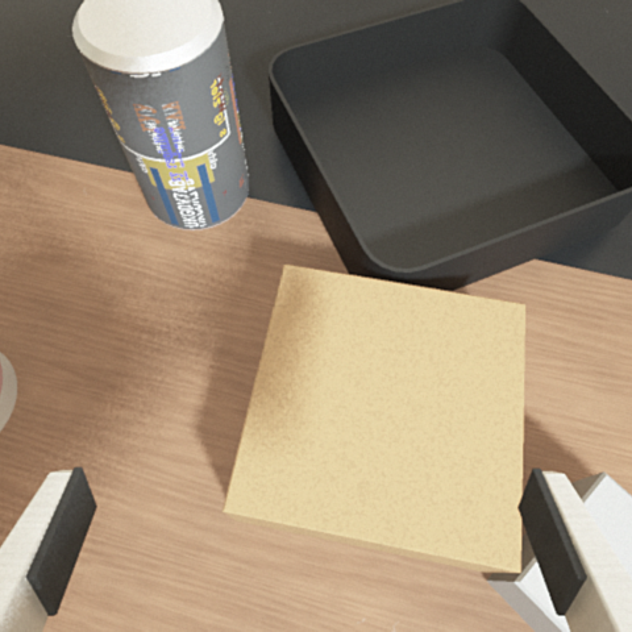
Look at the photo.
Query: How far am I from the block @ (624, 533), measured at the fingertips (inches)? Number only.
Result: 6.7
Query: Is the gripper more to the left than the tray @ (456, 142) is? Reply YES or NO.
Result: YES
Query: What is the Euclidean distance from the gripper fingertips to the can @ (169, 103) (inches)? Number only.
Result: 7.5
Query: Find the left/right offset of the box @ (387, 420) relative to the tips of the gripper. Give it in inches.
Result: 1.3 to the right
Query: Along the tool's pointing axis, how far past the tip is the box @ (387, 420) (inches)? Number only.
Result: 3.4
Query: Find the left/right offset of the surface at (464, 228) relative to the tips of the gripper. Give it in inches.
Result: 3.7 to the right
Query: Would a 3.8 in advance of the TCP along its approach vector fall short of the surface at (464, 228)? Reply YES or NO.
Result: YES
